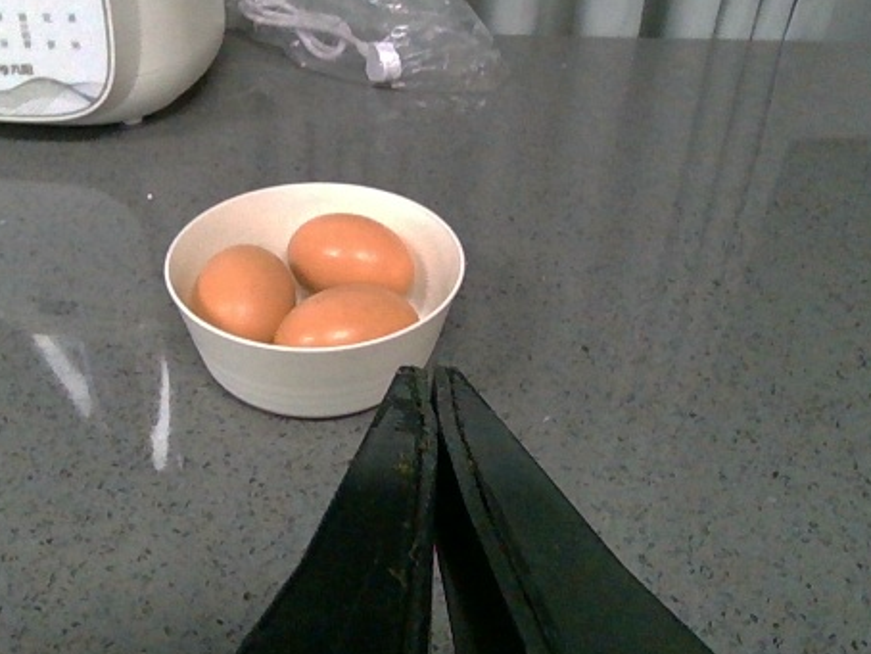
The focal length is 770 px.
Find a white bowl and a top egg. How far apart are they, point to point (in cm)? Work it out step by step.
White bowl: pixel (288, 380), depth ~ 26.9 cm
Top egg: pixel (334, 250), depth ~ 32.5 cm
Gap in the image plane ~ 4.6 cm
Depth gap = 32.5 - 26.9 = 5.6 cm
Straight-line distance = sqrt(gap in the image plane**2 + depth gap**2) = sqrt(4.6**2 + 5.6**2) = 7.2 cm
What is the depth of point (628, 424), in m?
0.290
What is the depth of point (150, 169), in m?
0.475
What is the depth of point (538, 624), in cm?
6.0
